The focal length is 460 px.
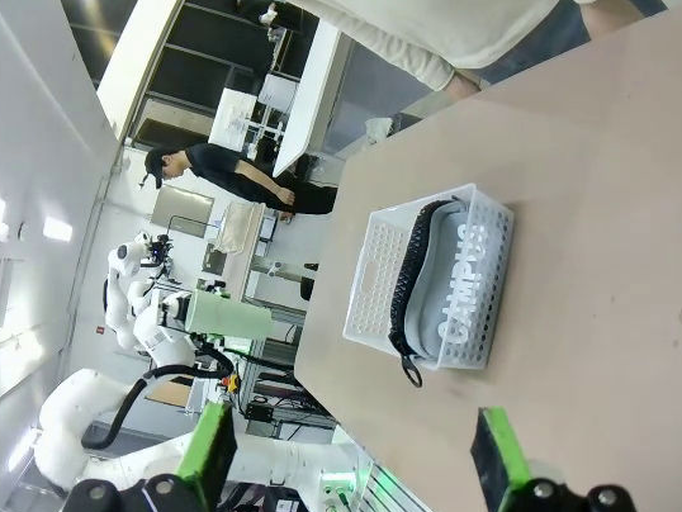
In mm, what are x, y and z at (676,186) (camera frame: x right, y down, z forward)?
(291, -63, 320)

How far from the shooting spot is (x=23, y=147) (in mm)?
2557

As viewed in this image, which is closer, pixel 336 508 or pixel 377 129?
pixel 336 508

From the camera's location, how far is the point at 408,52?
0.726 m

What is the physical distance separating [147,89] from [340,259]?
4854 mm

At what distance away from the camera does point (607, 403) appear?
1.101ft

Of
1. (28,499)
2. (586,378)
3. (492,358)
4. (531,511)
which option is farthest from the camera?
(28,499)

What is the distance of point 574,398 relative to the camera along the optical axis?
372 mm

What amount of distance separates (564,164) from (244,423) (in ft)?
7.320

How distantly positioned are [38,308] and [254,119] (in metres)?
2.737

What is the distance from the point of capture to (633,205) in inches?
14.36

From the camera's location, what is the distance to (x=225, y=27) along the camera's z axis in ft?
16.078

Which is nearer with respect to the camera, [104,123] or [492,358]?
[492,358]

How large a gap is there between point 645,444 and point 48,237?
4.277 meters

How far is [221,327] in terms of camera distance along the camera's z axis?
892mm

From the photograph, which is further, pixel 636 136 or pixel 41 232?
pixel 41 232

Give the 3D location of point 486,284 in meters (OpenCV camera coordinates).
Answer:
(0.167, 0.032, 0.507)

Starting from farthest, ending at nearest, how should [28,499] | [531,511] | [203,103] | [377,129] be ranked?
[203,103] > [28,499] > [377,129] > [531,511]

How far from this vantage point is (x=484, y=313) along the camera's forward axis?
0.505 m

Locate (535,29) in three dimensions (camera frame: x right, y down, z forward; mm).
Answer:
(290, -338, 583)

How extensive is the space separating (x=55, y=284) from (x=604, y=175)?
4654 mm

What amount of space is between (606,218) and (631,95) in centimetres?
13.5

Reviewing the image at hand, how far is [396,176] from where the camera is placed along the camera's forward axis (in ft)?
2.922
